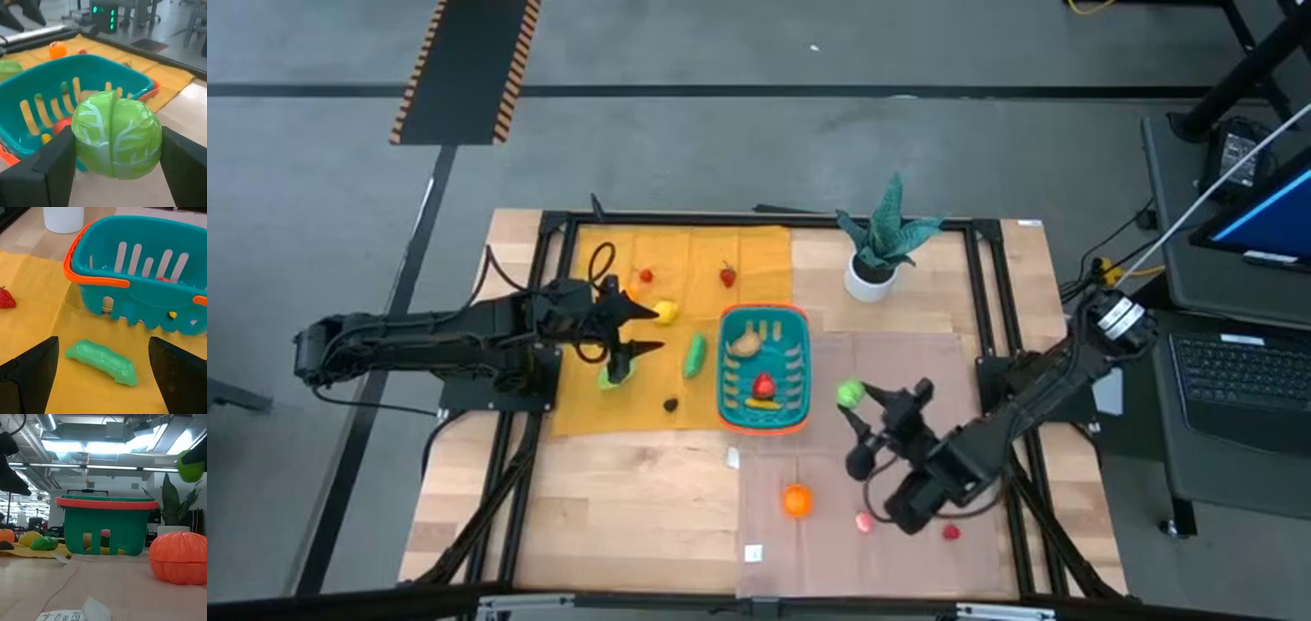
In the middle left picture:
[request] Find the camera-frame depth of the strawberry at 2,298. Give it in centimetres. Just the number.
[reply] 27.2
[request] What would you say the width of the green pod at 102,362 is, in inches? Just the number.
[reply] 1.1
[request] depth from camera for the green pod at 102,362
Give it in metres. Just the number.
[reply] 0.214
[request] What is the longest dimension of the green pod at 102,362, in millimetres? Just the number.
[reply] 82
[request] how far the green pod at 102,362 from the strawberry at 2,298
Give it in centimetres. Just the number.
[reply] 17.2
